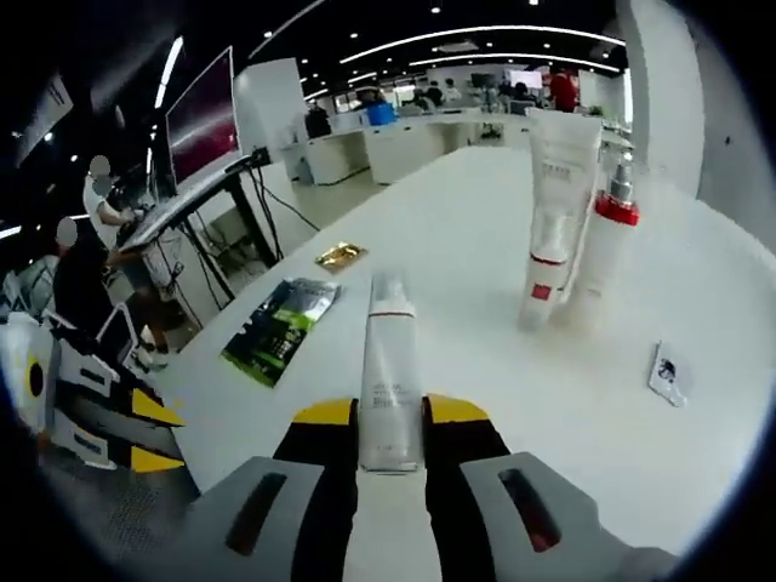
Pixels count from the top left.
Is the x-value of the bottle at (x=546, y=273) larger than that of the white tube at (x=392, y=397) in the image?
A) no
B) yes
B) yes
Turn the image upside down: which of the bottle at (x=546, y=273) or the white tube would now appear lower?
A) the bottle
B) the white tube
A) the bottle
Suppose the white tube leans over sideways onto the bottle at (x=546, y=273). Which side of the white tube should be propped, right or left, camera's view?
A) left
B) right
B) right
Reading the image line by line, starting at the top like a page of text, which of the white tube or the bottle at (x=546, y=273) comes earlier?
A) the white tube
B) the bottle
B) the bottle
